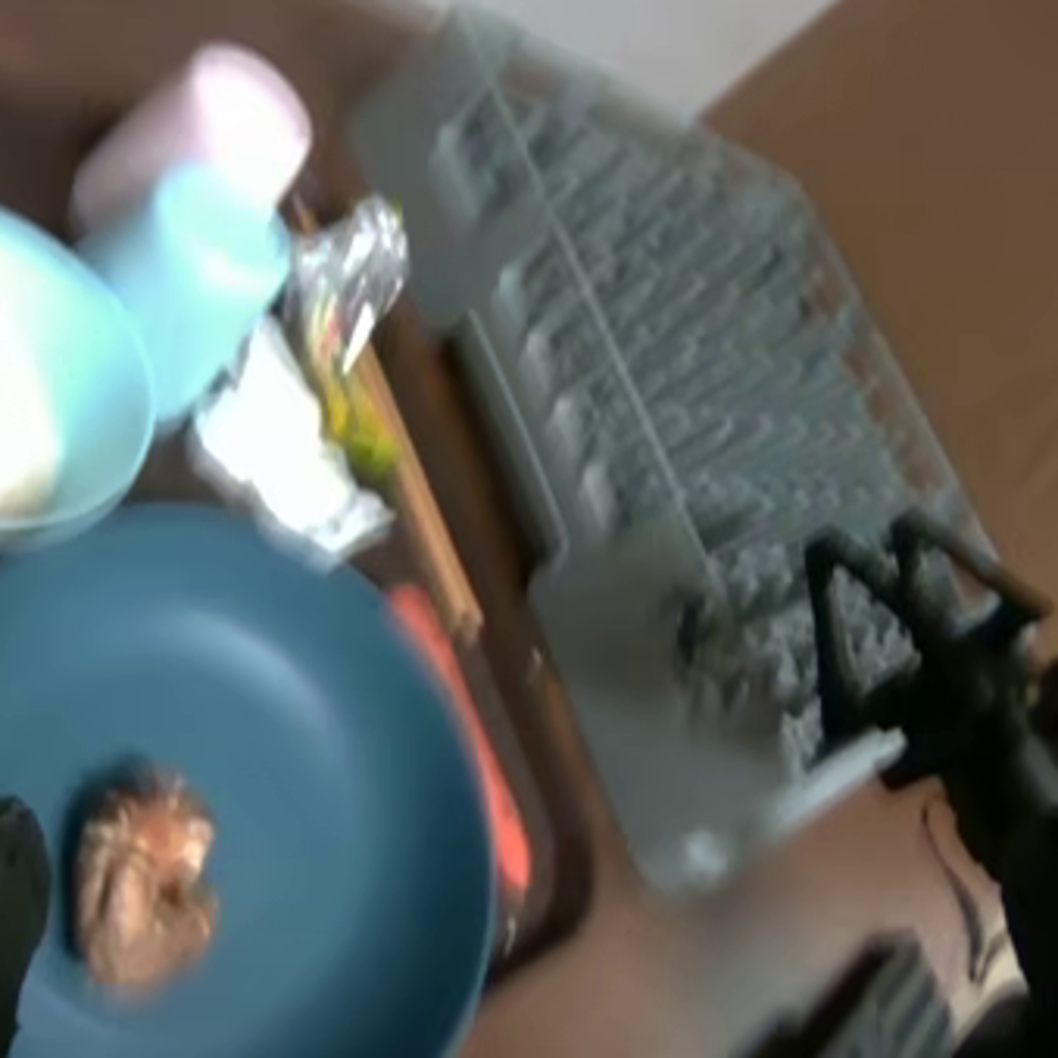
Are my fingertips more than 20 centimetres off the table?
yes
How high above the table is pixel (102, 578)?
3.1 centimetres
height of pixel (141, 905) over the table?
3.1 centimetres
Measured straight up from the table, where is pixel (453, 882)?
3.9 centimetres
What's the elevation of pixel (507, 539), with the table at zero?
0.0 centimetres
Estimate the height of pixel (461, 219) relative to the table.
5.3 centimetres
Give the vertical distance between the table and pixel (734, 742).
7.4 centimetres
